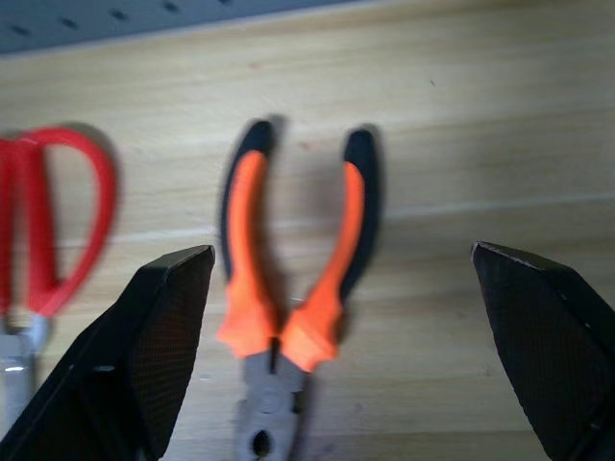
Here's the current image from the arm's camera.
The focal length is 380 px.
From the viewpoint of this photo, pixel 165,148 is 17 centimeters away.
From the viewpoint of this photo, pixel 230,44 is 18 centimeters away.
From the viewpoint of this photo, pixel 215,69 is 18 centimeters away.
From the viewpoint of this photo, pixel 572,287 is 7 centimeters away.
